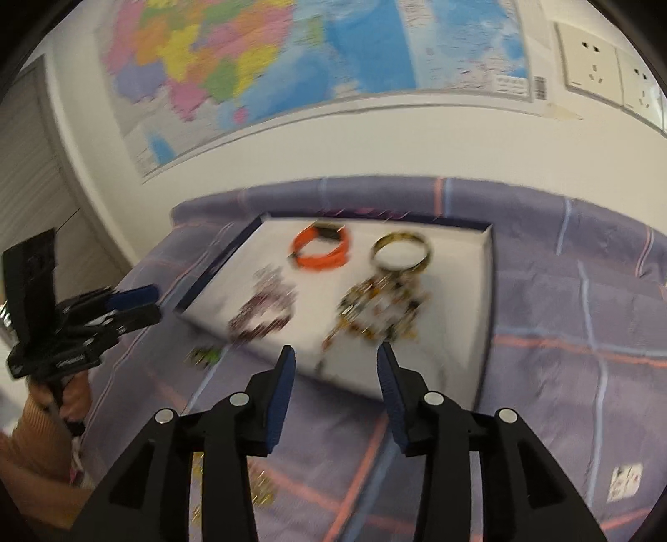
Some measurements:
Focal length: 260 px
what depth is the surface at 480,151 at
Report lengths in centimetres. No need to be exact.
23 centimetres
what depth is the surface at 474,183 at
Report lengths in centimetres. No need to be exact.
26 centimetres
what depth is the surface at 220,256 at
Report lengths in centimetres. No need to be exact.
30 centimetres
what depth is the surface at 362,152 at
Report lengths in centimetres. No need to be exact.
31 centimetres
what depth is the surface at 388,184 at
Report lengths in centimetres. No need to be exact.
31 centimetres
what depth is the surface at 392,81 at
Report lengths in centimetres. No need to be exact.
22 centimetres
